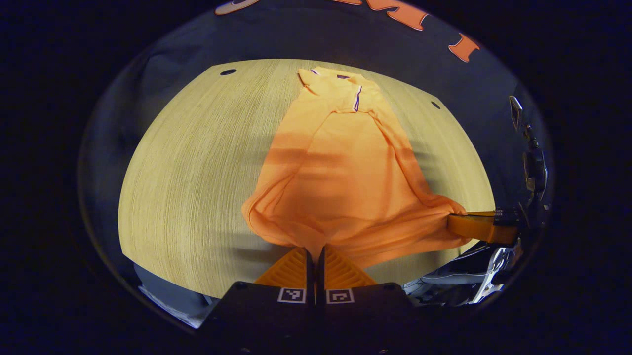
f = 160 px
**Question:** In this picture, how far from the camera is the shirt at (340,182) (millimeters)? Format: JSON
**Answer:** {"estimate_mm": 222}

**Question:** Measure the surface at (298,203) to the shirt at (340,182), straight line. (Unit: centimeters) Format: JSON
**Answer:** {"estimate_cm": 7.0}

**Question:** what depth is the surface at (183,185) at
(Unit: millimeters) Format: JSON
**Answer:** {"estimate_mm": 180}

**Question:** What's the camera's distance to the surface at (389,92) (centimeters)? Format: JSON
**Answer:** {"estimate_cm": 40.0}

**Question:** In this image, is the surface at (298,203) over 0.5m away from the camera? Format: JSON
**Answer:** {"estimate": false}

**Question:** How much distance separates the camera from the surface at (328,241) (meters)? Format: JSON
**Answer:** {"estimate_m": 0.169}

